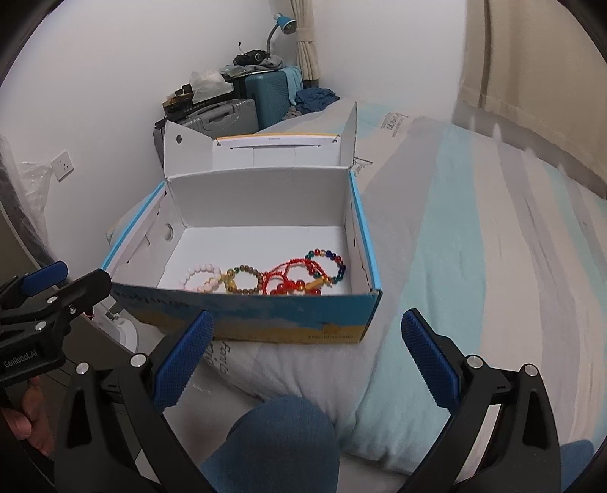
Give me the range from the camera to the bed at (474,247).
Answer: 37.7 centimetres
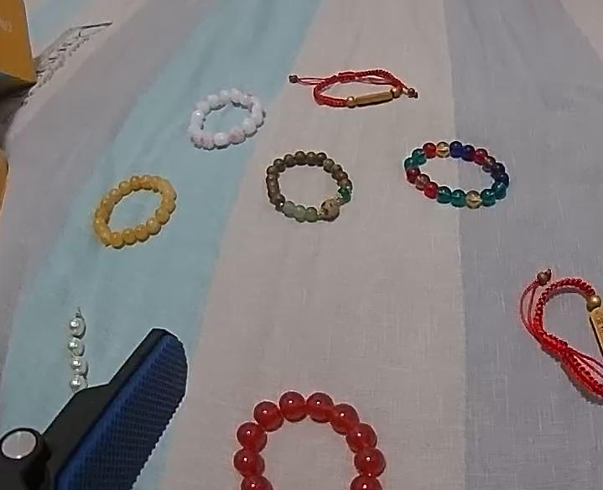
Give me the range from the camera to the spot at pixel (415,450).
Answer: 22.5 centimetres
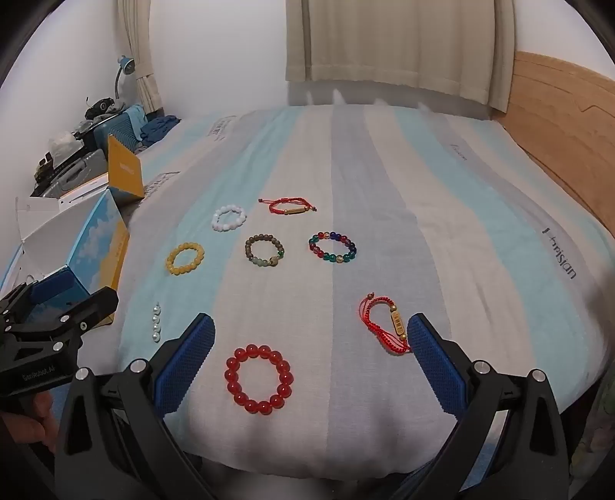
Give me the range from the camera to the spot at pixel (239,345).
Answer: 23.8 centimetres
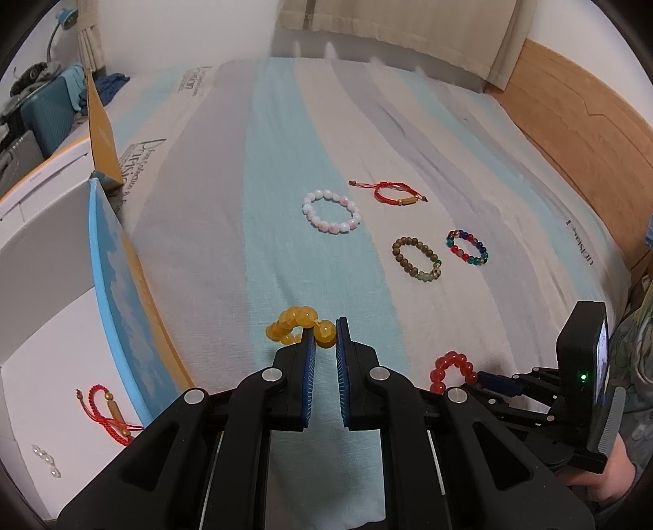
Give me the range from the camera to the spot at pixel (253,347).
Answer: 20.2 centimetres
